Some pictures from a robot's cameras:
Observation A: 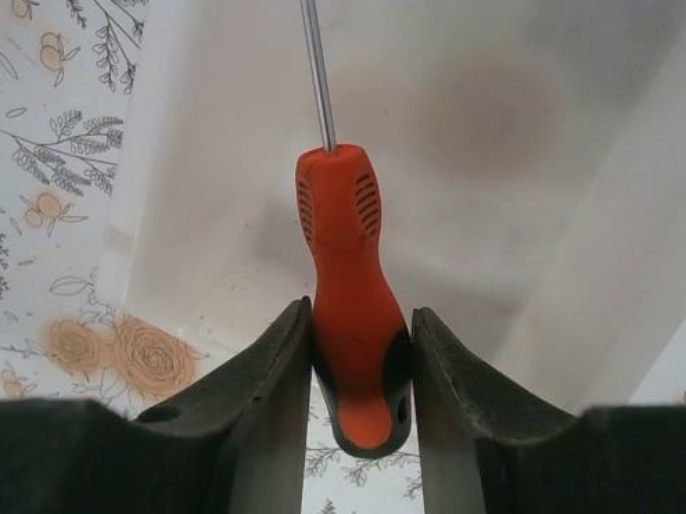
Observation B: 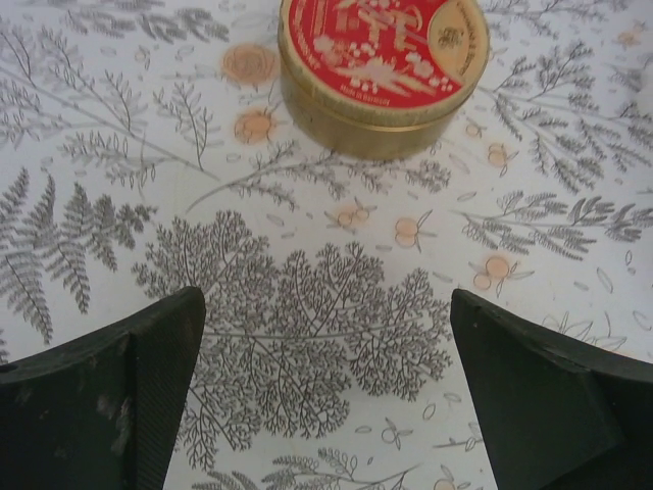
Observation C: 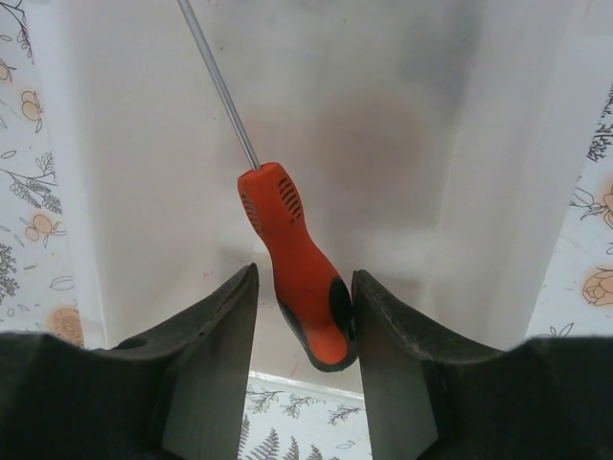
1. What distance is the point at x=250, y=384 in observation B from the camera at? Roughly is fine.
~0.17 m
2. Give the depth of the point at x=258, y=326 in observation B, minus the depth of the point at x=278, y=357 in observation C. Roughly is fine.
-0.03 m
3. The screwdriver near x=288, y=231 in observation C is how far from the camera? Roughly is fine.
~0.12 m
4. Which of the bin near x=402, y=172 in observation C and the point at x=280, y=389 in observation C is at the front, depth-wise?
The bin near x=402, y=172 in observation C
